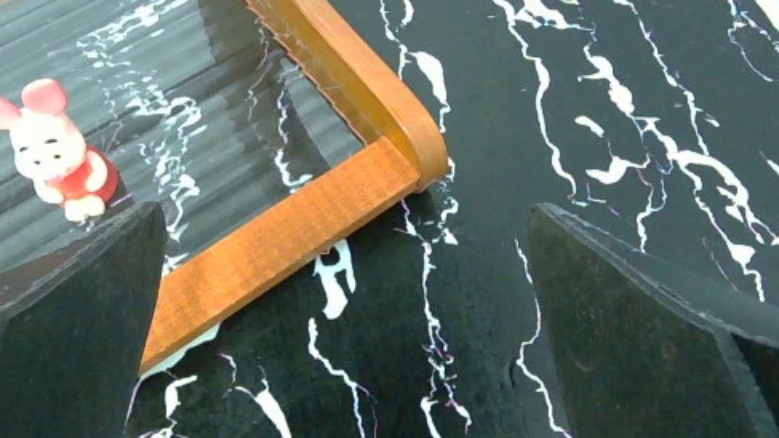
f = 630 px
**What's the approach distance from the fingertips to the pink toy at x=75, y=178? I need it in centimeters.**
approximately 3.2 cm

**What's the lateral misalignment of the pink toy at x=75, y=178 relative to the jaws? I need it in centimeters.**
left 8.1 cm

